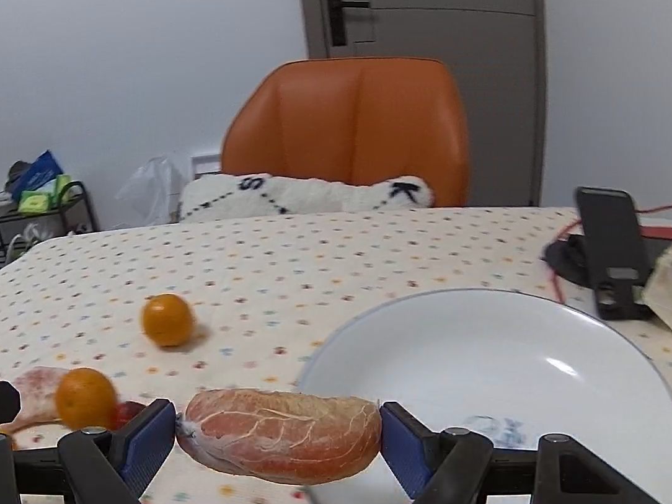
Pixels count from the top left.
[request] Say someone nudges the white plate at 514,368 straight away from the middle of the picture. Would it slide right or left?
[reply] Right.
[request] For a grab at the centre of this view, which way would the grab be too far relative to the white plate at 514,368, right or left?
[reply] Left.
